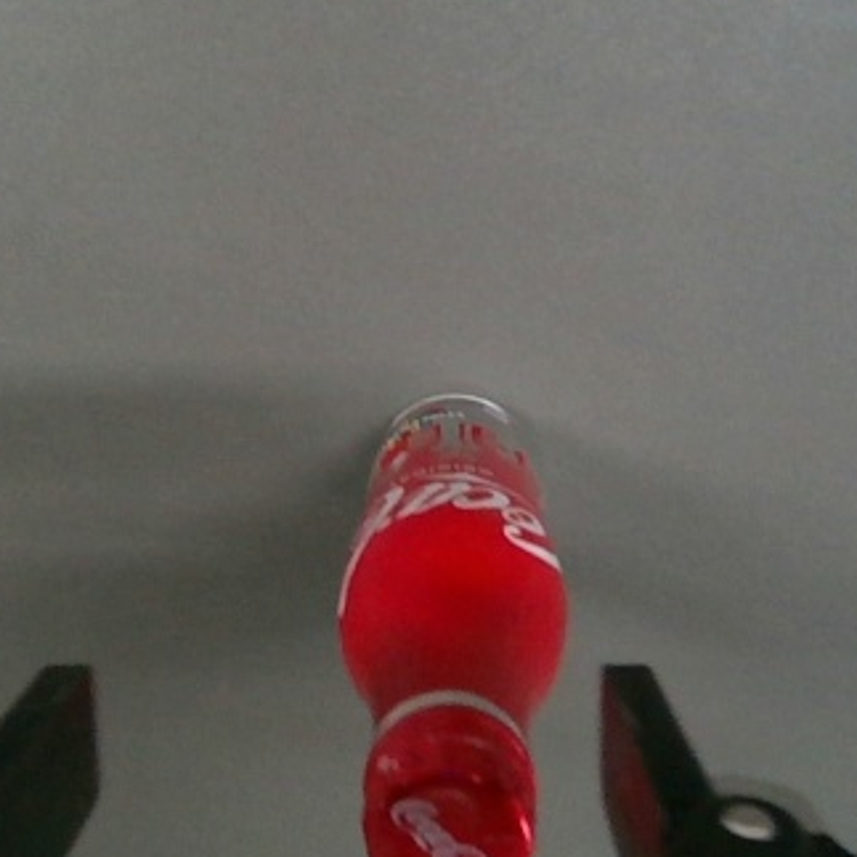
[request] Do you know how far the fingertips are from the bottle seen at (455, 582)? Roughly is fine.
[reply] The bottle seen at (455, 582) sits 53 mm from the gripper's fingertips.
